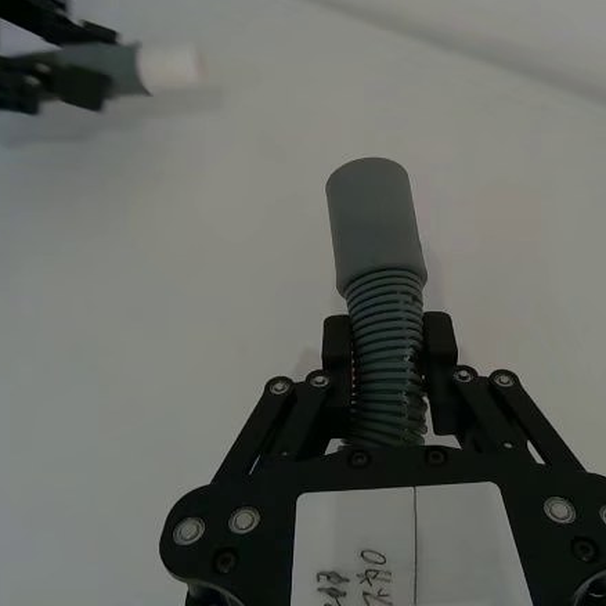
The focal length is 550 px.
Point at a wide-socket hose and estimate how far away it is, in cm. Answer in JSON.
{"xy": [385, 359], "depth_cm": 16.5}
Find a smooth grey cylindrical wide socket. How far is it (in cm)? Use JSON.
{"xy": [371, 226], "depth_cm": 17.9}
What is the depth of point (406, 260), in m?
0.17
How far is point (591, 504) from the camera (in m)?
0.11
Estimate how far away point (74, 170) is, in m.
0.32
